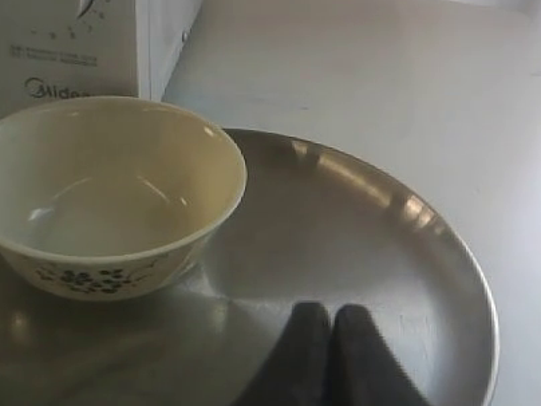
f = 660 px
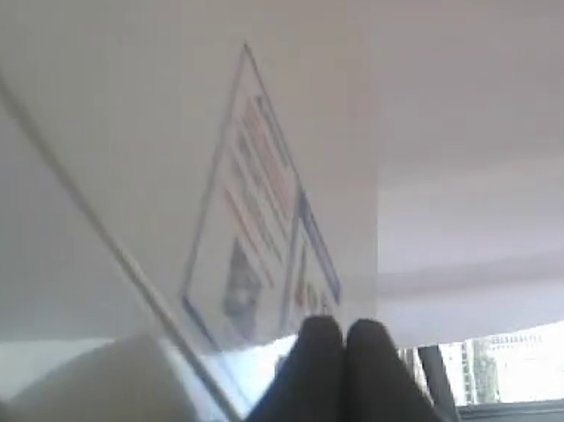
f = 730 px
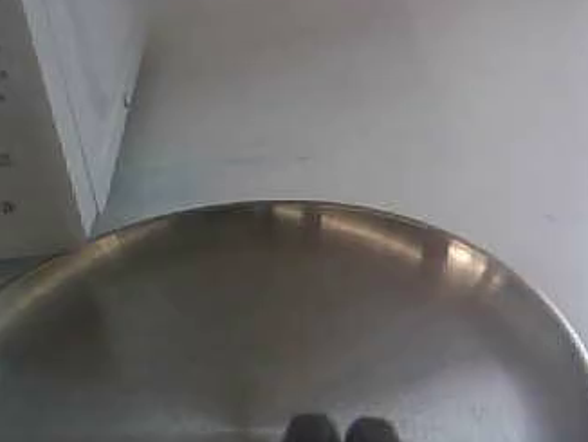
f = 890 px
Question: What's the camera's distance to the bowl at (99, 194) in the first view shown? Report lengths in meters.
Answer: 0.384 metres

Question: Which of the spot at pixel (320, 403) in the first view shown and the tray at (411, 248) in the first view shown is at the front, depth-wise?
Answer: The spot at pixel (320, 403) in the first view shown

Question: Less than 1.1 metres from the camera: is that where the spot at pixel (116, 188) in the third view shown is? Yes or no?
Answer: Yes

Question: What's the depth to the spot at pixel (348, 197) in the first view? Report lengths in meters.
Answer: 0.409 metres

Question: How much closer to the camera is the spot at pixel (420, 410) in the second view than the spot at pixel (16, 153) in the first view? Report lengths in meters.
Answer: 0.268 metres

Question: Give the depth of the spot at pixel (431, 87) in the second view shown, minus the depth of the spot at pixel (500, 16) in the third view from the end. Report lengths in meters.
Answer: -0.332 metres

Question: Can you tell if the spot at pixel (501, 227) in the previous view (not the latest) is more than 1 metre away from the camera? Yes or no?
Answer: No

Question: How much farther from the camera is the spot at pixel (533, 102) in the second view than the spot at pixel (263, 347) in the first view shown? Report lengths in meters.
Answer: 0.068 metres

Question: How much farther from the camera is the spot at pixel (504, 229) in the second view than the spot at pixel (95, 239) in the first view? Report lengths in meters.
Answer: 0.084 metres

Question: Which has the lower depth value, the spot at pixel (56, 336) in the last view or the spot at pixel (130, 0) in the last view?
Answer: The spot at pixel (56, 336) in the last view

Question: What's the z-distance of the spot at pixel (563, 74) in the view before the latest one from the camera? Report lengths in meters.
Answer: 0.373 metres

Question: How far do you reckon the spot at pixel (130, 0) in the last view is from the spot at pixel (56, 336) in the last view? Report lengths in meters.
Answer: 0.297 metres

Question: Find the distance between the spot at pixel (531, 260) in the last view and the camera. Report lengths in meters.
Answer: 0.413 metres

